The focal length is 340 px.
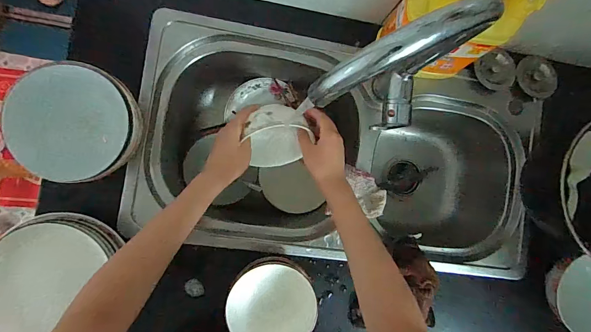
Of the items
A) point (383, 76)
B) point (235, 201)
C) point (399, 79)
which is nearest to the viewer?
point (399, 79)

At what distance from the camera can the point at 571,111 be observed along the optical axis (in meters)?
0.825

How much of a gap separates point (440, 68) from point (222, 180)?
0.388 m

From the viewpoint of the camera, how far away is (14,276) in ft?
1.615

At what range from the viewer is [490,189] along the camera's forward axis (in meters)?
0.683

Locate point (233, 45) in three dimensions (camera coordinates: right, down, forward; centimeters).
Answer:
(-10.9, -21.5, 59.9)

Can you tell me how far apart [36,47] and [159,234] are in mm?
1433

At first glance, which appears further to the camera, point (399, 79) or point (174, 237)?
point (399, 79)

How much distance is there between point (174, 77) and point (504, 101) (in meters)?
0.601

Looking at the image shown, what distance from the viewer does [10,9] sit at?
1.261 m

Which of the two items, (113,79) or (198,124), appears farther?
(198,124)

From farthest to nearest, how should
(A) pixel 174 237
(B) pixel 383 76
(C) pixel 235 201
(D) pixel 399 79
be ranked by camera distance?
1. (C) pixel 235 201
2. (B) pixel 383 76
3. (D) pixel 399 79
4. (A) pixel 174 237

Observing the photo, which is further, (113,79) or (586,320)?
(586,320)

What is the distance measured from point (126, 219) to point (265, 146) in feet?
0.820

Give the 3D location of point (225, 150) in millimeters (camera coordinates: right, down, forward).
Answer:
(-101, -24, 499)

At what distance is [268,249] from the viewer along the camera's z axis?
580 millimetres

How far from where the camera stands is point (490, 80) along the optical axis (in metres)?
0.612

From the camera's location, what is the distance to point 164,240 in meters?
0.421

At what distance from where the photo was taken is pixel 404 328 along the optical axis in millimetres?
382

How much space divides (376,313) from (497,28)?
0.400m

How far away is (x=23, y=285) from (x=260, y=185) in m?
0.394

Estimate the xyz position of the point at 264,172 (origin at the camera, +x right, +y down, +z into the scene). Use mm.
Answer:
(-64, 12, 706)

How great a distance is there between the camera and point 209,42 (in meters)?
0.582
